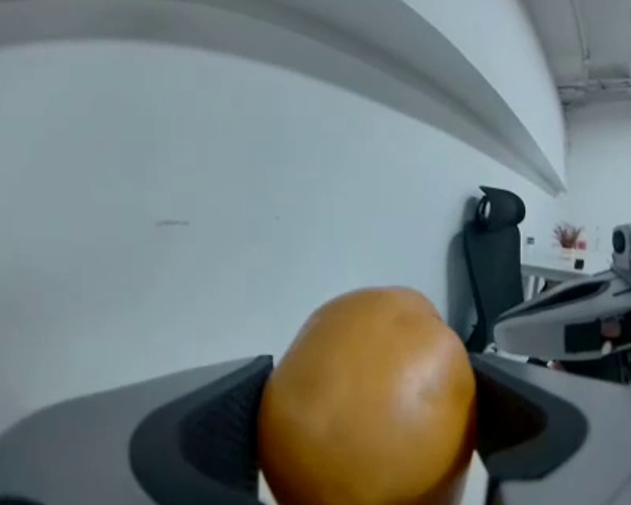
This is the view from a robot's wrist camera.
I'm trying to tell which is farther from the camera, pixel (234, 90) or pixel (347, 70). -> Pixel (347, 70) is the farther one.
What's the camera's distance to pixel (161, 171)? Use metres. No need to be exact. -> About 0.33 m.
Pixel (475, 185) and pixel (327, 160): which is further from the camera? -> That would be pixel (475, 185).
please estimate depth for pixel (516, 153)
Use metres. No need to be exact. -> Depth: 1.16 m.
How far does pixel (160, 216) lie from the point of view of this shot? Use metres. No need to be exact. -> Roughly 0.34 m.
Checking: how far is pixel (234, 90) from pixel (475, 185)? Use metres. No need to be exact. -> Somewhere around 0.95 m.
